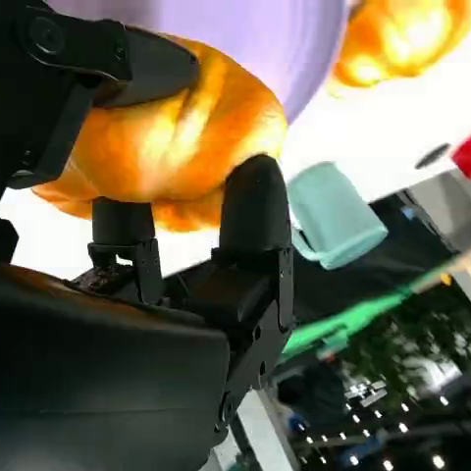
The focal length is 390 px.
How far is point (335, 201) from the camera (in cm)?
39.8
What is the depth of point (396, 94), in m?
0.358
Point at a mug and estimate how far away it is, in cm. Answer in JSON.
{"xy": [341, 228], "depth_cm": 38.7}
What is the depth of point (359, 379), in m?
3.975
